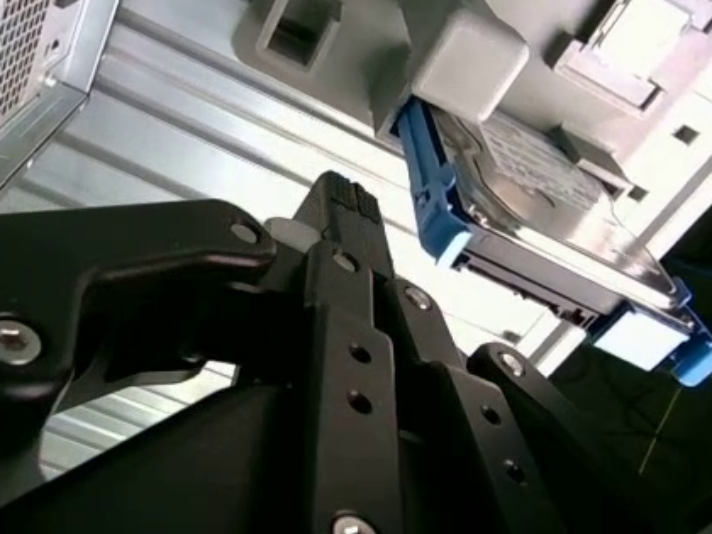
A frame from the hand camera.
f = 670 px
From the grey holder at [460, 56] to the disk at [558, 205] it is 4 inches.
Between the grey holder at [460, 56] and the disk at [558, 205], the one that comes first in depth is the grey holder.
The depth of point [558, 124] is 14 inches.
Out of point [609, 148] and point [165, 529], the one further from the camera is point [609, 148].
